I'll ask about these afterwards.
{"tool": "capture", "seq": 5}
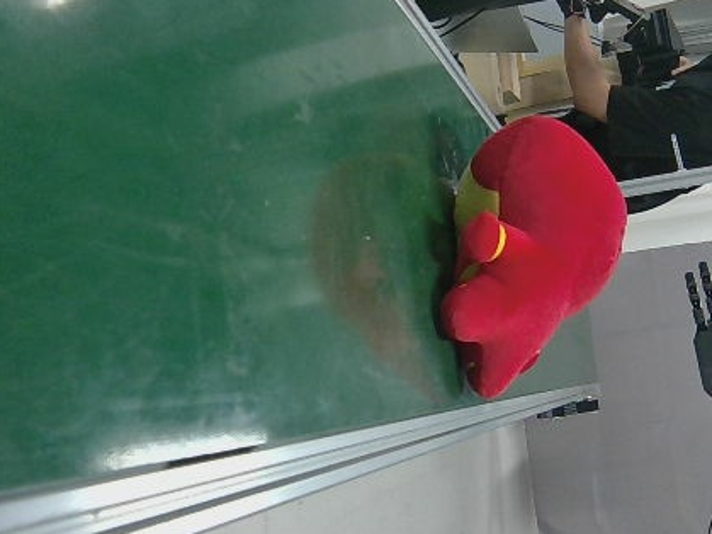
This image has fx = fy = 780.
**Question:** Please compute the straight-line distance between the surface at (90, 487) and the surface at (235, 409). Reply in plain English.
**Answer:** About 61 millimetres.

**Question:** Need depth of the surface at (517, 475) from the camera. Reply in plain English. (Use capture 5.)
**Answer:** Looks like 1573 millimetres.

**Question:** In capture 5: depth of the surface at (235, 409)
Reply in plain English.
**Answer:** I'd estimate 236 millimetres.

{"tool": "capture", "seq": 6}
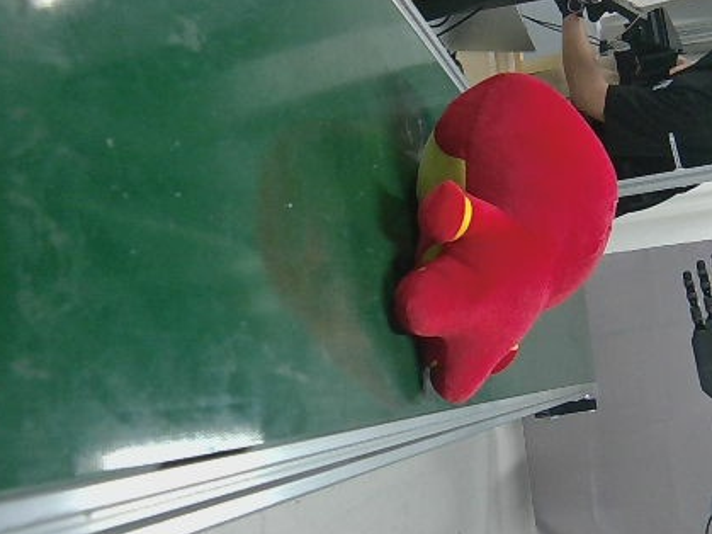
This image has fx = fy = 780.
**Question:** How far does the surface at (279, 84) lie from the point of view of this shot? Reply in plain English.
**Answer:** That's 303 millimetres.

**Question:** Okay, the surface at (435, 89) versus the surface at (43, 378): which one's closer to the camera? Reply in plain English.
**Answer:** The nearer one is the surface at (43, 378).

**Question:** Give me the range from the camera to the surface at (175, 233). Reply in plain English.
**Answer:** About 222 millimetres from the camera.

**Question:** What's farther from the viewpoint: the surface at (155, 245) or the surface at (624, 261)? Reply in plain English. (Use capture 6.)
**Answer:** the surface at (624, 261)

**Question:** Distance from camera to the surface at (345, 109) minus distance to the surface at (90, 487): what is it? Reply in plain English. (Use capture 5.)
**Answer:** 184 millimetres more distance.

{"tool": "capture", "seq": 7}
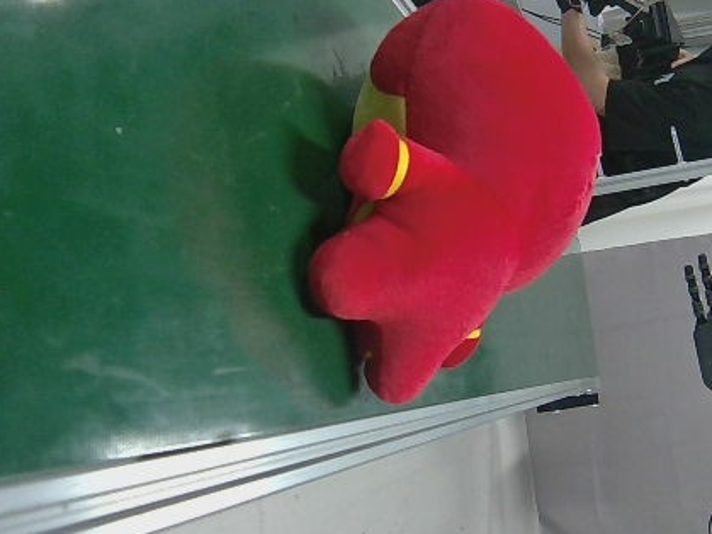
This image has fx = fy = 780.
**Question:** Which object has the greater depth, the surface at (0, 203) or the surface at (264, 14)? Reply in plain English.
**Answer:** The surface at (264, 14) is further away.

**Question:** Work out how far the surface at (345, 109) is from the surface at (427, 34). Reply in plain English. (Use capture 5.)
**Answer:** Roughly 219 millimetres in a straight line.

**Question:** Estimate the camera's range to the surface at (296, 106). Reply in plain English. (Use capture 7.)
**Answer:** The depth is 324 millimetres.

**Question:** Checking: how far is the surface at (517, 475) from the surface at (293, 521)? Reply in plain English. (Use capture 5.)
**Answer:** It comes to 983 millimetres.

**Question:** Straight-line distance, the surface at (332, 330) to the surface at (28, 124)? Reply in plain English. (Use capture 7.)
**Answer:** 163 millimetres or so.

